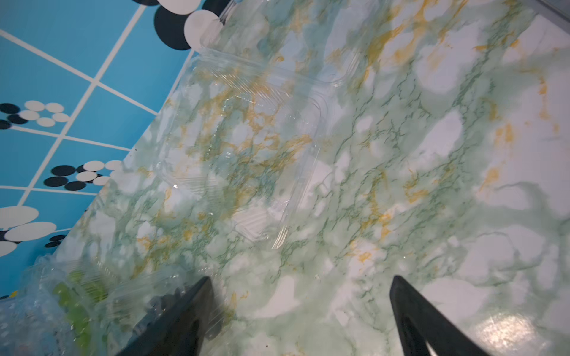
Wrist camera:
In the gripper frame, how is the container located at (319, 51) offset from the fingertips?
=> 2.3 cm right, 10.3 cm up and 18.5 cm forward
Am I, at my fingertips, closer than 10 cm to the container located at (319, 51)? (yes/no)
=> no
